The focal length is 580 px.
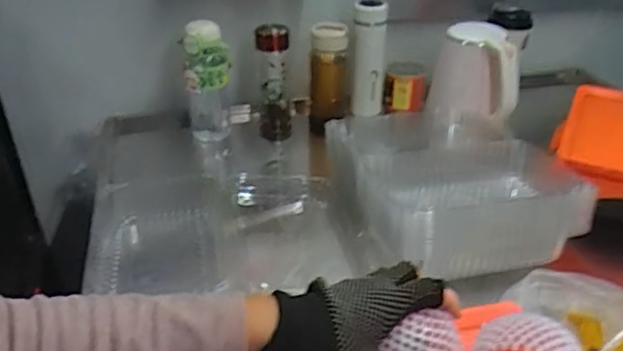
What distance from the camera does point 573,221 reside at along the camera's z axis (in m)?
0.706

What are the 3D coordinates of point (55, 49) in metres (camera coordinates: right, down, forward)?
(-0.512, -0.251, 1.152)

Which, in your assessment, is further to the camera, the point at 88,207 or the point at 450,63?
the point at 88,207

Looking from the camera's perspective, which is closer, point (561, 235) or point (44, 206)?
point (561, 235)

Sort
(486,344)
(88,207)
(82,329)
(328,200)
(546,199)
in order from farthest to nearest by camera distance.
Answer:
(88,207)
(328,200)
(546,199)
(486,344)
(82,329)

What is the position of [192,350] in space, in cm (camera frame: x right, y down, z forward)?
(-8.3, 12.2, 40.3)

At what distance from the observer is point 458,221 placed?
28.60 inches

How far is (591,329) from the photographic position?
2.081ft

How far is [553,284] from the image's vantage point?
1.984 ft

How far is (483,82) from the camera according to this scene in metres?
1.126

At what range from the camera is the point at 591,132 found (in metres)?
0.959

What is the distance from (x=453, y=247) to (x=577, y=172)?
21.0cm

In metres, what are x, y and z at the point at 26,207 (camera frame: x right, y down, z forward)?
(-0.613, 0.068, 1.240)

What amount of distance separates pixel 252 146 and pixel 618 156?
2.295 ft

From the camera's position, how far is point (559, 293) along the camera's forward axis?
606mm

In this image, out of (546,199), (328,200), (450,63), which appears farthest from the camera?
(450,63)

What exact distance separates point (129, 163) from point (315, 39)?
48.1 cm

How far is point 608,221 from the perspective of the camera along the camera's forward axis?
32.49 inches

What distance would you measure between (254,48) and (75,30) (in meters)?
0.359

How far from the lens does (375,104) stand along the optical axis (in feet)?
4.151

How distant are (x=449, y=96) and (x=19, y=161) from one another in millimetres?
932

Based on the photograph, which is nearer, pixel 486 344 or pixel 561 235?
pixel 486 344

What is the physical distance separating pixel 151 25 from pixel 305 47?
0.993 feet
